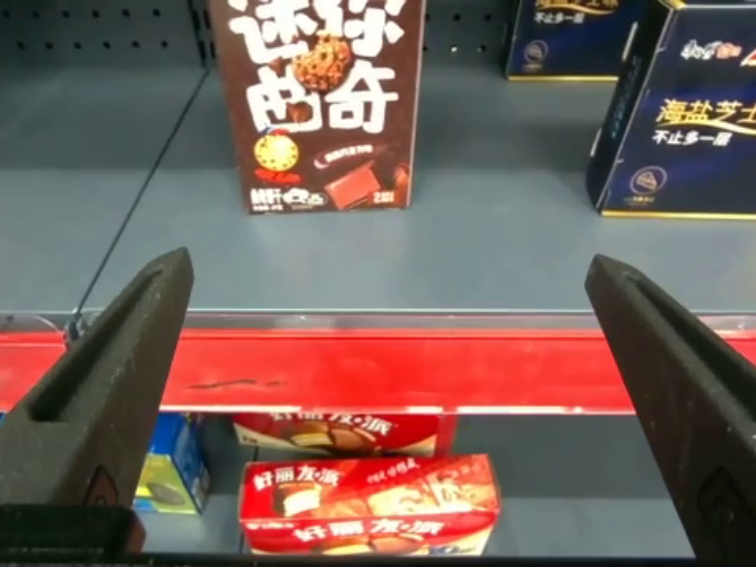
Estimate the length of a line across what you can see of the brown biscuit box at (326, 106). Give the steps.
Physical span ~ 8.9 cm
Endpoints: (229, 106), (415, 106)
Apparent span = 415 - 229 = 186 px
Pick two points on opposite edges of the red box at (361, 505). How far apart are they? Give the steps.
Physical span ~ 24.3 cm
Endpoints: (240, 505), (500, 505)
Apparent span = 500 - 240 = 260 px
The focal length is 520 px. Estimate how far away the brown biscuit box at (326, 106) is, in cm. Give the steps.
Depth = focal length * physical span / apparent span = 520 * 8.9 / 186 = 24.9 cm
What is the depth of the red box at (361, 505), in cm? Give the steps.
Depth = focal length * physical span / apparent span = 520 * 24.3 / 260 = 48.6 cm
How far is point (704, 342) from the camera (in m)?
0.093
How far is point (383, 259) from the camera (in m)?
0.258
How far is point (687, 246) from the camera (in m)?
0.262
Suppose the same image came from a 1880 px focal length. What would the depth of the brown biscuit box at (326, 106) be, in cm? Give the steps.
Depth = focal length * physical span / apparent span = 1880 * 8.9 / 186 = 90.0 cm
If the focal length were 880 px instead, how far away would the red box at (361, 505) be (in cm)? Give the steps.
Depth = focal length * physical span / apparent span = 880 * 24.3 / 260 = 82.2 cm
